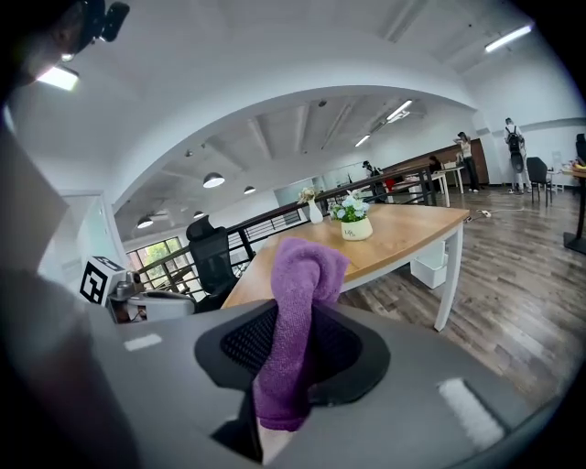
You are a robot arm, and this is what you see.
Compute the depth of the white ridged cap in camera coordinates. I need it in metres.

not visible

Is the surface at (207, 129) further back in the scene than the surface at (417, 245)?

yes

